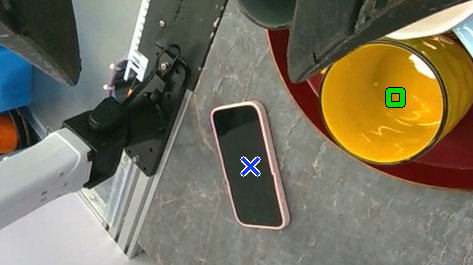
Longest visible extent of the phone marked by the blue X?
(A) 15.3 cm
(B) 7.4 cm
A
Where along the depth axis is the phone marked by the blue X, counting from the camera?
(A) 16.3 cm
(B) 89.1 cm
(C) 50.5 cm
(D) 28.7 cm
C
